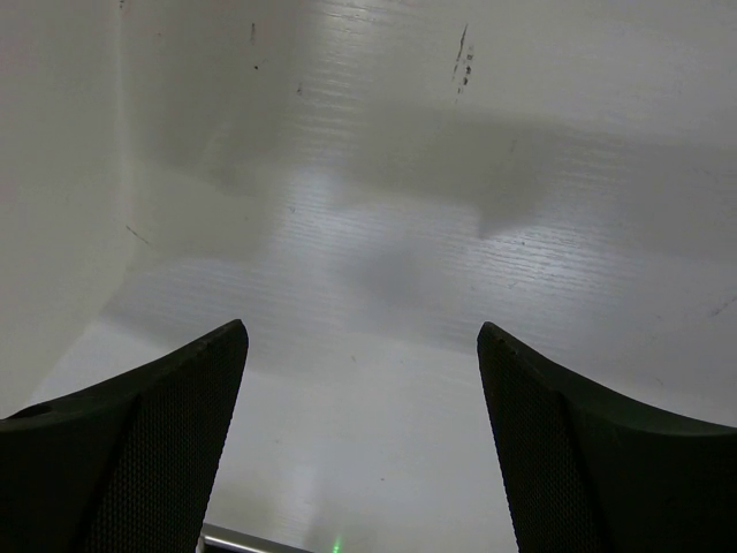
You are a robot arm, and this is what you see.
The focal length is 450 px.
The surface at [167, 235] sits 8.0 inches from the camera.
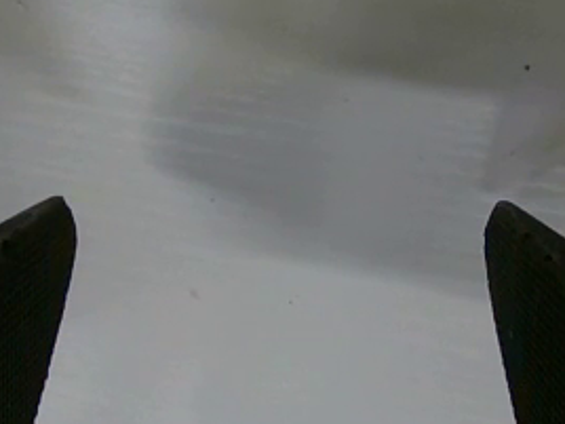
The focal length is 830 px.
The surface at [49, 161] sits 7.0 inches from the camera.
